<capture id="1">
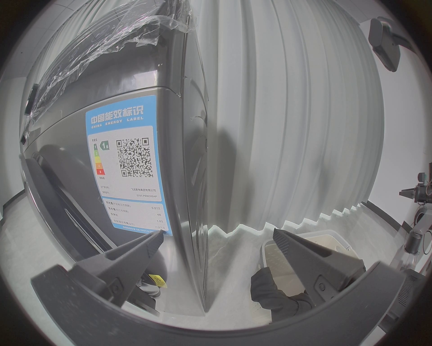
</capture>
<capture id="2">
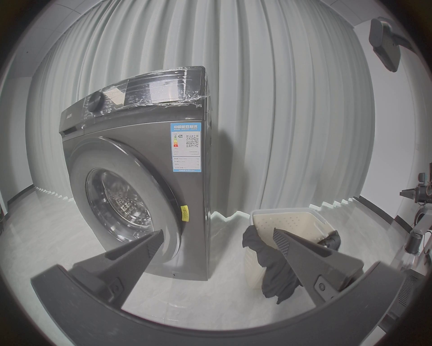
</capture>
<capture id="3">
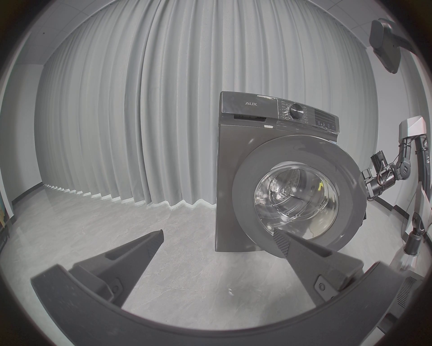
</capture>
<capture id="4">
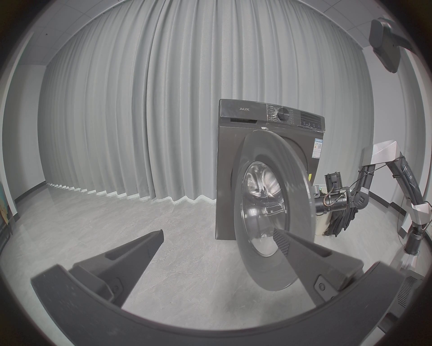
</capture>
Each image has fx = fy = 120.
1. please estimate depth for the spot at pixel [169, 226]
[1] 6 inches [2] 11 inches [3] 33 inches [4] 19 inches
[3] 33 inches
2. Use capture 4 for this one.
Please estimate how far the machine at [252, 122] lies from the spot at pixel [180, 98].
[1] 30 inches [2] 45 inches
[1] 30 inches
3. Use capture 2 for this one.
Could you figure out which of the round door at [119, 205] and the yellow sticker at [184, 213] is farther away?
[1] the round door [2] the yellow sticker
[1] the round door
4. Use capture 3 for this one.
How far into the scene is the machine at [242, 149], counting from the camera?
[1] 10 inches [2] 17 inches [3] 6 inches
[2] 17 inches
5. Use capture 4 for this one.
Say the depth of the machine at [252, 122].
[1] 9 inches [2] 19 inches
[2] 19 inches
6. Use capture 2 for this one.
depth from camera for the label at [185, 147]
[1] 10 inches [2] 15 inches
[1] 10 inches
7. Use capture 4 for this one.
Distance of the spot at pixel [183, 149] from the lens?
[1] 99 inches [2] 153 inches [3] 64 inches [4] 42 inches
[4] 42 inches
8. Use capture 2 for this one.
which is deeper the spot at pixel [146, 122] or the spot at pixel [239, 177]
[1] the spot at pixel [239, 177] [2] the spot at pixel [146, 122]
[1] the spot at pixel [239, 177]
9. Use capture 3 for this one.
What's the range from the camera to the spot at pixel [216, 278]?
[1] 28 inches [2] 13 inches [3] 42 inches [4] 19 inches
[4] 19 inches
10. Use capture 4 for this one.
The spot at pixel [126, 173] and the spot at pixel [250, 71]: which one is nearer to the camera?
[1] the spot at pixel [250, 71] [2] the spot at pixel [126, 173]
[1] the spot at pixel [250, 71]
